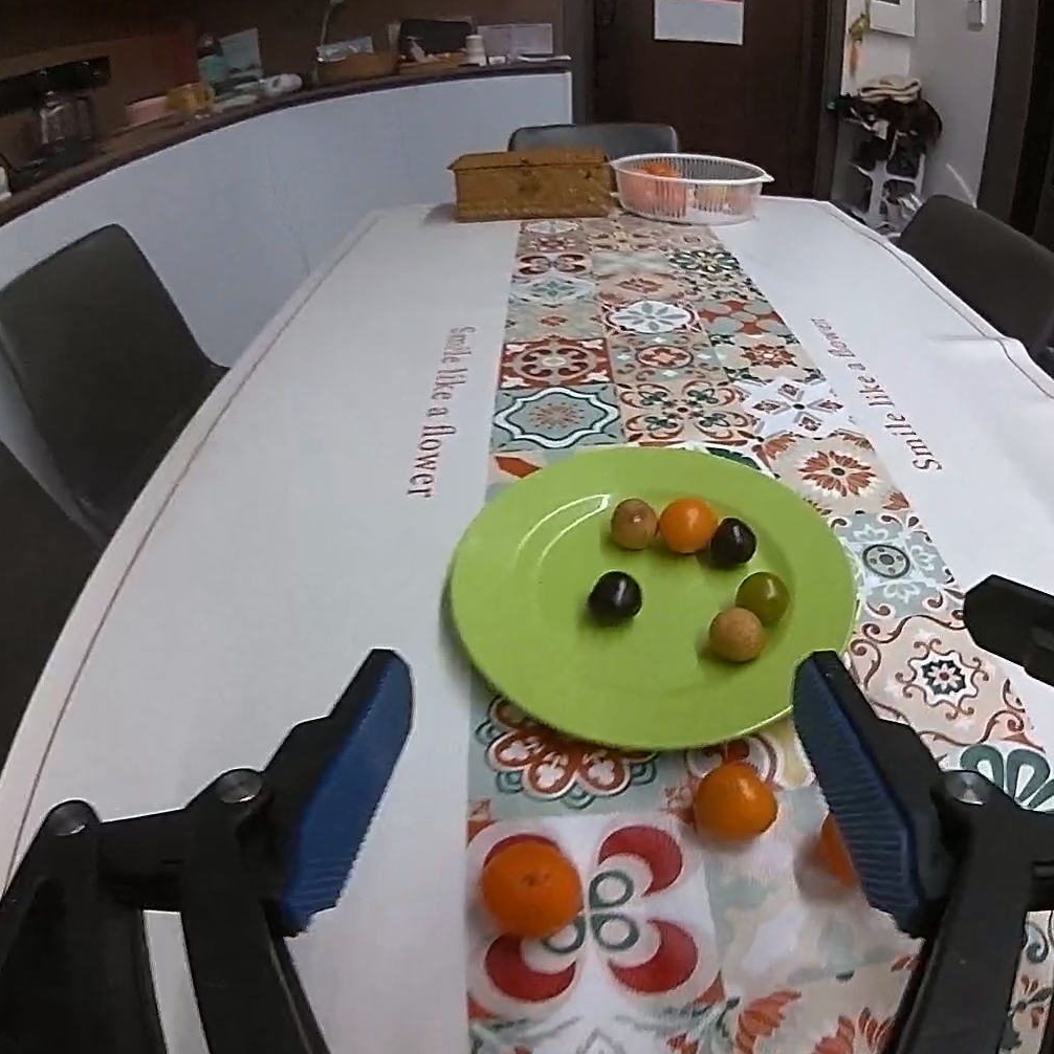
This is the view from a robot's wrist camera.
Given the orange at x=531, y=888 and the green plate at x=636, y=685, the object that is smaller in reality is the orange.
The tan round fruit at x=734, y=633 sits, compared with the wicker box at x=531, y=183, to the right in the photo.
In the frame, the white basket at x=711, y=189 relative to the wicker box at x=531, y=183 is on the right.
